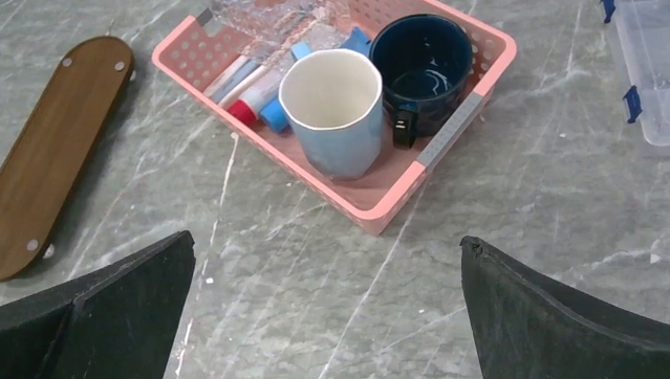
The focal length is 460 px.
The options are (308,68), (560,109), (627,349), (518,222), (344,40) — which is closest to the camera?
(627,349)

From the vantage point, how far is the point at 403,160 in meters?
0.452

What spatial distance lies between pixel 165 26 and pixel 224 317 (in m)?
0.389

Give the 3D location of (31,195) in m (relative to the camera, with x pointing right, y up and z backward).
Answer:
(-0.325, -0.006, -0.488)

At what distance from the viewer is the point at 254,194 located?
1.543 feet

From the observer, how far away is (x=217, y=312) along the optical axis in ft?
1.407

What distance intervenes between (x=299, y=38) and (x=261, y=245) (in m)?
0.238

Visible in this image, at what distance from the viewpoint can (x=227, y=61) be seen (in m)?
0.525

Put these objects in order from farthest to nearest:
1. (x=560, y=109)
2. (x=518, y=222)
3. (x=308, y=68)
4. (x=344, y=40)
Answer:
(x=344, y=40) > (x=560, y=109) > (x=518, y=222) > (x=308, y=68)

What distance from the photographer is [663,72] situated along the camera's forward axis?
396mm

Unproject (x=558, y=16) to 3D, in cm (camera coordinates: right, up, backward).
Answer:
(24.4, 19.0, -49.0)

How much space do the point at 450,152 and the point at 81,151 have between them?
396 millimetres

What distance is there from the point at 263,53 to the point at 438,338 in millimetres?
345

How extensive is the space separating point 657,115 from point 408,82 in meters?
0.224

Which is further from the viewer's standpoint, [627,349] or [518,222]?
[518,222]

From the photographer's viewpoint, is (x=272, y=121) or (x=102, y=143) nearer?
(x=272, y=121)

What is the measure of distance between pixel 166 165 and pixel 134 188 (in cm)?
4.2

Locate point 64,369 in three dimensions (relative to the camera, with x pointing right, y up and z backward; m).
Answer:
(-0.049, -0.033, -0.083)

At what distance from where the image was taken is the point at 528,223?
41.0cm

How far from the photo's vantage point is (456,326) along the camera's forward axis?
387 millimetres

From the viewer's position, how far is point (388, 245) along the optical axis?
42.5 centimetres

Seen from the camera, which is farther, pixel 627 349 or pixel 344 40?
pixel 344 40

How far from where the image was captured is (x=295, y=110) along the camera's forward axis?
382 millimetres
